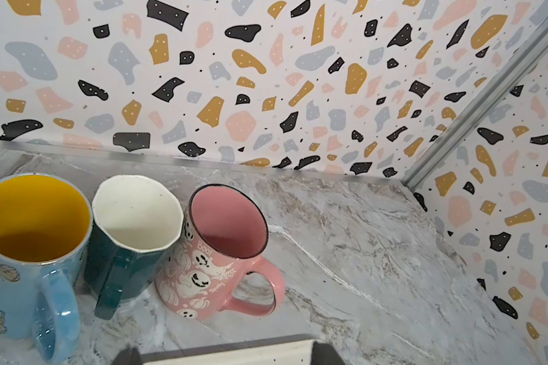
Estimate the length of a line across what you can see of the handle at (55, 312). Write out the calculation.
Physical size ≈ 6.8 cm
Edge pixels: (55, 270), (55, 363)
Size in pixels = 363 - 270 = 93 px
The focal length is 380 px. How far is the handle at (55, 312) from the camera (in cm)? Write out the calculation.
Distance = focal length * physical size / size in pixels = 380 * 6.8 / 93 = 27.8 cm
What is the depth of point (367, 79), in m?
0.653
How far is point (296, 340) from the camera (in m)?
0.456
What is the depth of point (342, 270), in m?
0.575
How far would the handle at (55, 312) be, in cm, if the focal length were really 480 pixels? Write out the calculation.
Distance = focal length * physical size / size in pixels = 480 * 6.8 / 93 = 35.1 cm
